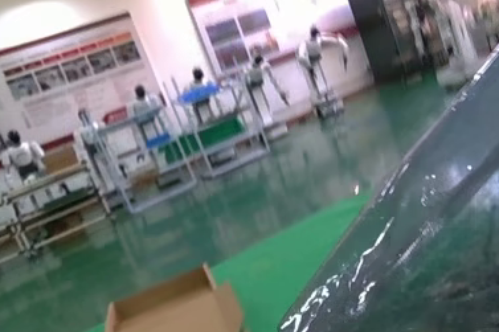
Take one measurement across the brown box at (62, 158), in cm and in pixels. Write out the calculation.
True size ~ 43.3 cm
Edges: (45, 165), (76, 153)
Size in pixels = sqrt((76 - 45)**2 + (165 - 153)**2) = 33 px
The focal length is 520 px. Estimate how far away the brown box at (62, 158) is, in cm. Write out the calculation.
Distance = focal length * true size / size in pixels = 520 * 43.3 / 33 = 682.3 cm
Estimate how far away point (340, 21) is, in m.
9.989
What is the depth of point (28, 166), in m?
7.119
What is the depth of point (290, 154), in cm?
720.0
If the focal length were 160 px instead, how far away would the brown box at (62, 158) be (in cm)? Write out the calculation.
Distance = focal length * true size / size in pixels = 160 * 43.3 / 33 = 209.9 cm
